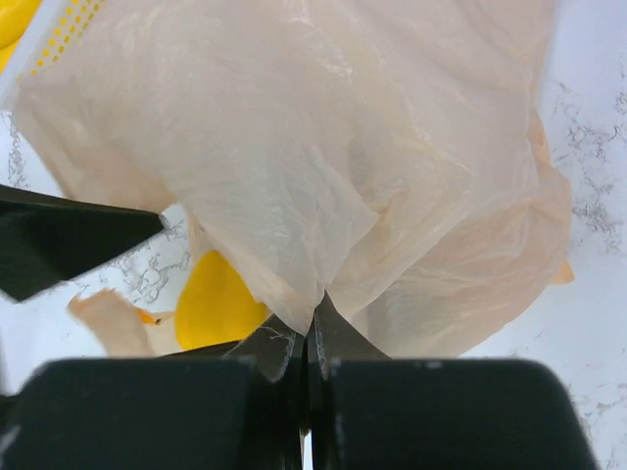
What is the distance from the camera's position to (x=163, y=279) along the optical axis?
38.4 centimetres

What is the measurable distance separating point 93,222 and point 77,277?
0.101ft

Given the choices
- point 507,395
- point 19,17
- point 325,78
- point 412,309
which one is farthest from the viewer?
point 19,17

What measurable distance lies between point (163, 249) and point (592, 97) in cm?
42.6

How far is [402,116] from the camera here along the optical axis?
268 millimetres

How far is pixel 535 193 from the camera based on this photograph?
330 millimetres

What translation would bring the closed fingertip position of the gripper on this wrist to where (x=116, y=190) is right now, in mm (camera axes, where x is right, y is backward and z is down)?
(-98, -46, -44)

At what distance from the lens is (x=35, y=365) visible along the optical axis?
1.310 feet

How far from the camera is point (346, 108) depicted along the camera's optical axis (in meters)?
0.251

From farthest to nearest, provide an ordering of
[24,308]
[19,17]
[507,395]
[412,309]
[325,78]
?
[24,308] > [19,17] > [412,309] > [325,78] > [507,395]

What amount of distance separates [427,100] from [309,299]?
0.706 feet

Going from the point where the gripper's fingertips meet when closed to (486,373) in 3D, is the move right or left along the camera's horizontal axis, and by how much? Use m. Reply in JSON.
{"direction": "right", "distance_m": 0.017}

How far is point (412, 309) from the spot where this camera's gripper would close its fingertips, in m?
0.199

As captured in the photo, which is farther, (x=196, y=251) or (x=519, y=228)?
(x=196, y=251)

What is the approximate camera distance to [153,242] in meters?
0.388

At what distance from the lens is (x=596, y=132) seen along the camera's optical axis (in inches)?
13.18

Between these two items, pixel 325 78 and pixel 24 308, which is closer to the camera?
pixel 325 78

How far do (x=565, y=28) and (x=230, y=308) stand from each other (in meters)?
0.386

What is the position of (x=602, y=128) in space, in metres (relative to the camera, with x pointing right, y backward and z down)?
(0.257, -0.334, -0.095)

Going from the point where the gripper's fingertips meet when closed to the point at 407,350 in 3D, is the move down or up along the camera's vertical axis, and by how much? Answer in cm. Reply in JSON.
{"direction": "down", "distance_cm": 7.8}

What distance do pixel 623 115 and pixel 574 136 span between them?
44 millimetres

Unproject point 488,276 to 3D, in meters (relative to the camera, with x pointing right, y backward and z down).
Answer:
(0.149, -0.322, 0.034)

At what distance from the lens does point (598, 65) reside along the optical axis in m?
0.338

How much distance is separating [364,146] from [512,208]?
153 mm

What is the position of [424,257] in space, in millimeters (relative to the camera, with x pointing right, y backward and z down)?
(92, -313, 17)

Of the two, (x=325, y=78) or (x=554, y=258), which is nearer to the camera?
(x=325, y=78)

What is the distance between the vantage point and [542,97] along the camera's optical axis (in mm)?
343
